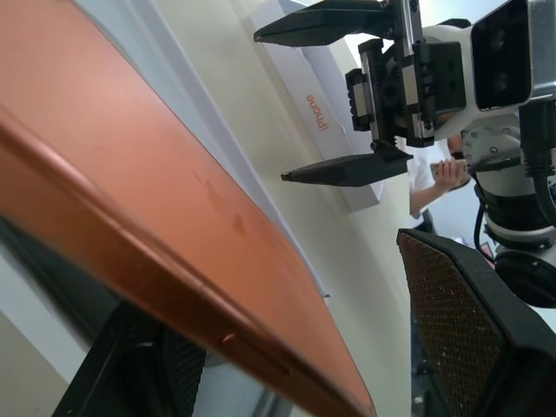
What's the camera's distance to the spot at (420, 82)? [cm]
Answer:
16.7 cm.
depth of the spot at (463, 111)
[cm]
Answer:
17.3 cm.
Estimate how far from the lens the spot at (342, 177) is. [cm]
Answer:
17.1 cm.
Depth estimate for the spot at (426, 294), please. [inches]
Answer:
3.2 in.
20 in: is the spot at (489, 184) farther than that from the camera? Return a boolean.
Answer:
False
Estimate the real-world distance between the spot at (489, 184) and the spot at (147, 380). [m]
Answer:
0.279 m.
